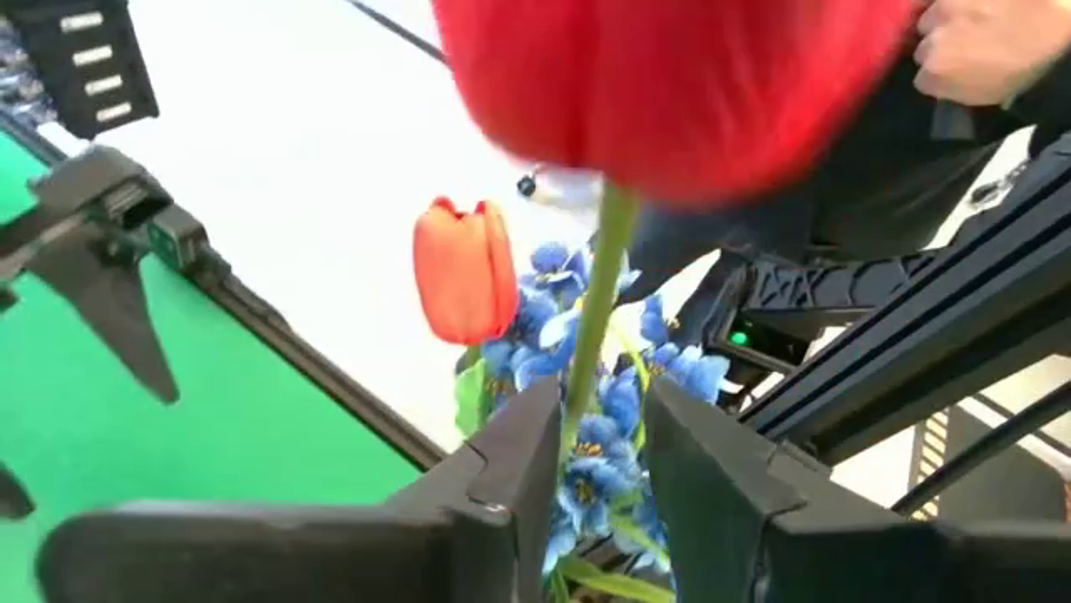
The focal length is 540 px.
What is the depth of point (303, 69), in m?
2.082
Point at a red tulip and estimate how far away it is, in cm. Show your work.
Pixel: (462, 257)
Endpoints: (418, 278), (510, 262)
Size in pixels = √((510 − 418)² + (278 − 262)²) = 93 px
True size ≈ 3.1 cm
Depth = focal length × true size ÷ size in pixels = 540 × 3.1 ÷ 93 = 18.0 cm
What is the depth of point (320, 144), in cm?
184.0
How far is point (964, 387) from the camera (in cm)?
14.3
